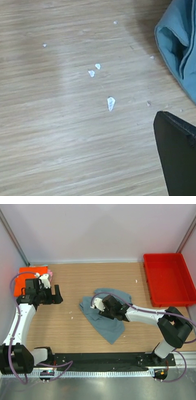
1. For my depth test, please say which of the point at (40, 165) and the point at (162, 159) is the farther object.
The point at (40, 165).
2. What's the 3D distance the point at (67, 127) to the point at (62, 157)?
0.034 m.
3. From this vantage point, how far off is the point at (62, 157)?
0.322 m.
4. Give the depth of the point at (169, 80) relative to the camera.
0.344 m.
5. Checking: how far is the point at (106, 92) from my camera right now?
0.323 m.
